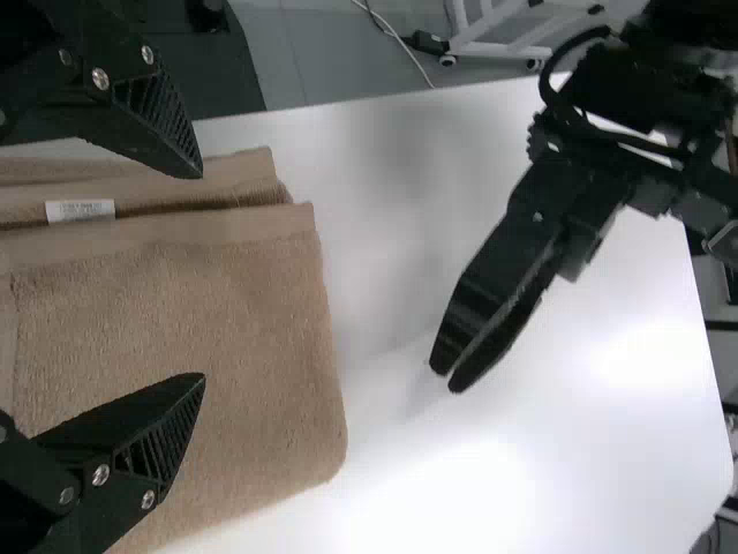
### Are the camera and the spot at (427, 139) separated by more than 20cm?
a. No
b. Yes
b

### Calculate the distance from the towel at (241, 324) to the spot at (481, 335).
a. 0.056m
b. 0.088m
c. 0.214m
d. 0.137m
d

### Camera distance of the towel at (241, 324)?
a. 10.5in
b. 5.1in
a

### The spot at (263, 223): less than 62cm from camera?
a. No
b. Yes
b

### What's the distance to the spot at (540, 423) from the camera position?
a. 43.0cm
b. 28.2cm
a

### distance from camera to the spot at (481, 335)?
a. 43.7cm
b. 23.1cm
b

